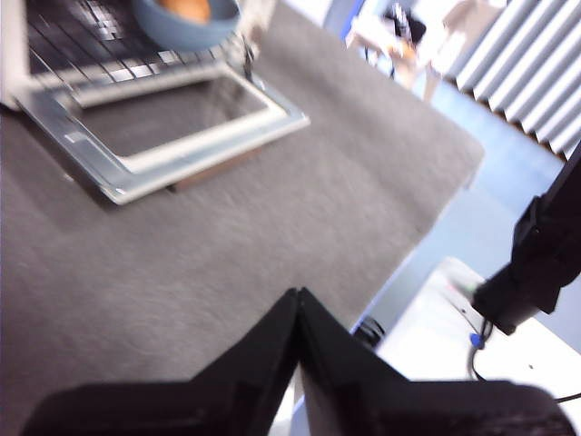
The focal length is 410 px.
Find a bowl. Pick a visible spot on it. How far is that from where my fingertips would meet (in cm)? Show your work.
Where the fingertips would meet: at (300, 317), depth ≈ 12.3 cm
Bowl: at (182, 32), depth ≈ 49.2 cm
Ahead = object depth - fingertip depth = 49.2 - 12.3 = 36.9 cm
Right of the fingertips ≈ -13.8 cm
Down from the fingertips ≈ -25.1 cm
Total distance = √(ahead² + right² + down²) = √(36.9² + (-13.8)² + (-25.1)²) = 46.7 cm
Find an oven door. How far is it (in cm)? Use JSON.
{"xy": [182, 168], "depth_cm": 40.0}
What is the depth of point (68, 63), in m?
0.422
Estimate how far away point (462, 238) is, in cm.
198.2
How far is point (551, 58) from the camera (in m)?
2.818
